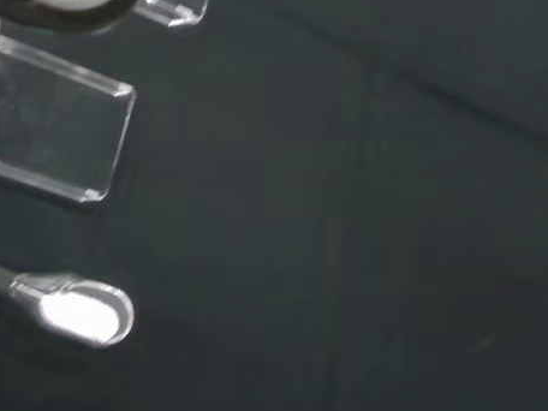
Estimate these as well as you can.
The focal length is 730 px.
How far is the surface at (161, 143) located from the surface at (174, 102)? 37 millimetres
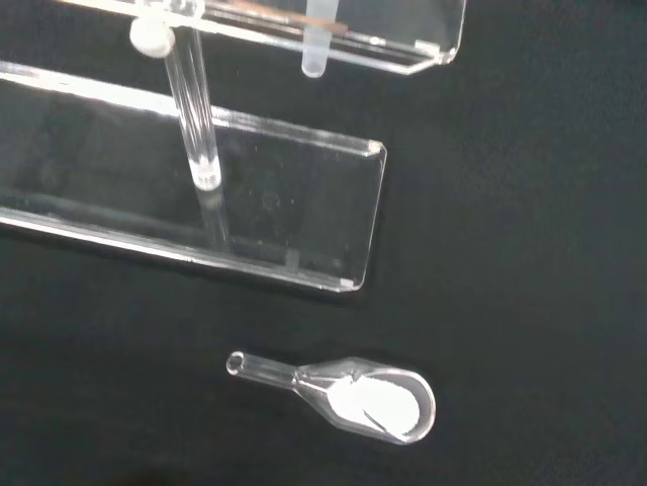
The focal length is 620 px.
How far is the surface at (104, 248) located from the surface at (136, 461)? 113 millimetres
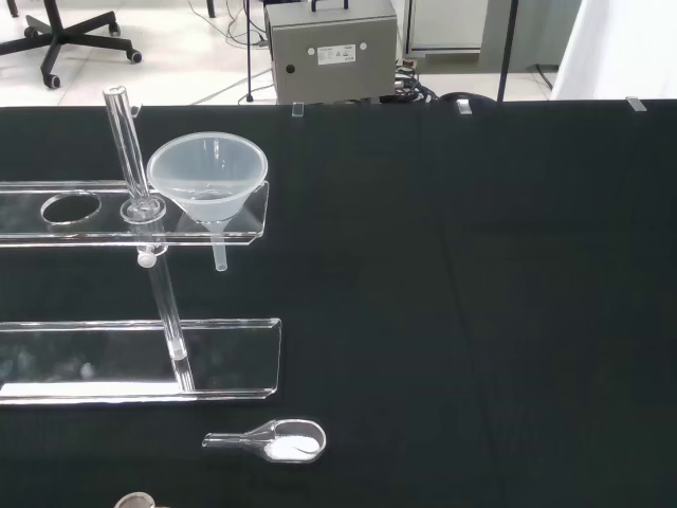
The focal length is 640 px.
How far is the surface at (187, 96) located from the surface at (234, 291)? 1644 millimetres
